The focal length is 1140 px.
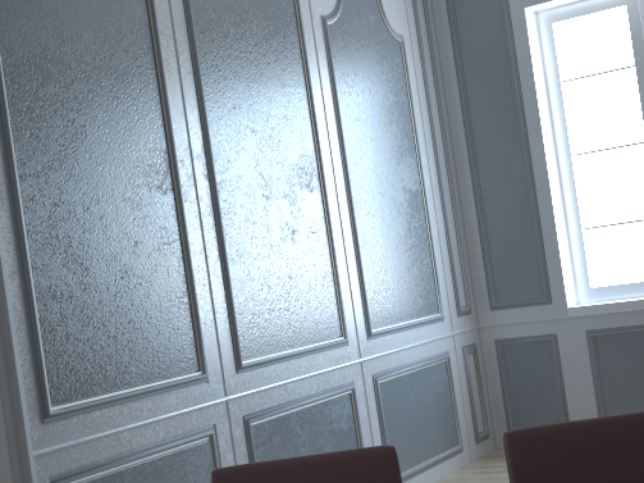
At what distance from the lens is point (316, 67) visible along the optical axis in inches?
194

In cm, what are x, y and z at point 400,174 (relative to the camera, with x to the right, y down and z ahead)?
(38, -32, 550)

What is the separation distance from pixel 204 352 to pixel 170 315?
20 centimetres

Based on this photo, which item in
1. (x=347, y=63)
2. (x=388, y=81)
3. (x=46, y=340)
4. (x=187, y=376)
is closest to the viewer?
(x=46, y=340)

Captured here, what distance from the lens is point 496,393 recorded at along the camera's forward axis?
6.04 metres

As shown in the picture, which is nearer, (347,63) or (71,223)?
(71,223)

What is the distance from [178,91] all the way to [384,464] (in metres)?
1.86

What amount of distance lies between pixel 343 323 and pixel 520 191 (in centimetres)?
158

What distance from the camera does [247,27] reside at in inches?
177

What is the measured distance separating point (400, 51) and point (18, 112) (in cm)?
275

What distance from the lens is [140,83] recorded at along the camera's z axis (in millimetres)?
3853

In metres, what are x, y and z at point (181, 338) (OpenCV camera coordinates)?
(-0.48, 0.33, 3.85)

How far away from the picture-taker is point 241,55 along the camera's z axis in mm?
4431

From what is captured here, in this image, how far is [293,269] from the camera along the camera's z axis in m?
4.54

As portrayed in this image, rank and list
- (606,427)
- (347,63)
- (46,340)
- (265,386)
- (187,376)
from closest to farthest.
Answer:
(606,427), (46,340), (187,376), (265,386), (347,63)

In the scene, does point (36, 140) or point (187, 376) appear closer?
point (36, 140)

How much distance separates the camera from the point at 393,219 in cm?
538

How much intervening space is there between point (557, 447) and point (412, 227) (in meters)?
2.97

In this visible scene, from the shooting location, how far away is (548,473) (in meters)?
2.61

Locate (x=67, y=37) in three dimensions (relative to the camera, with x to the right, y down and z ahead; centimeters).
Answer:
(-80, -64, 357)

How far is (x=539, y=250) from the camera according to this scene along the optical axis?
19.3 ft

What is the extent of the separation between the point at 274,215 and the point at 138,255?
877 millimetres

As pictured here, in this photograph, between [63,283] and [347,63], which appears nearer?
[63,283]
